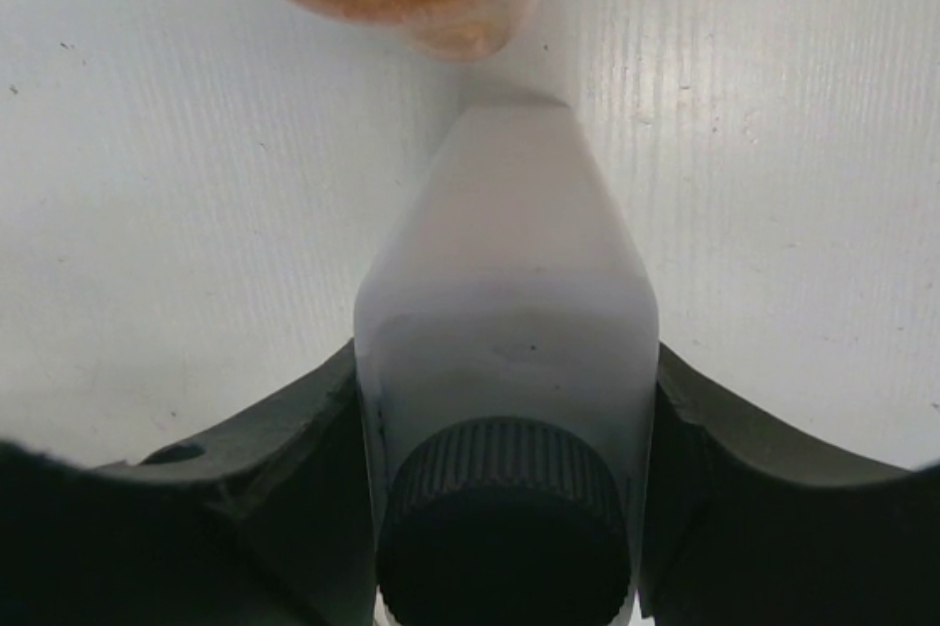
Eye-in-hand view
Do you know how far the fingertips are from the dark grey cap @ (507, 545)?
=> The fingertips are 6.7 centimetres from the dark grey cap @ (507, 545).
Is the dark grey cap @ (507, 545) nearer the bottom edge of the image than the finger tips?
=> Yes.
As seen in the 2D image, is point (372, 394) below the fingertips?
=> Yes.
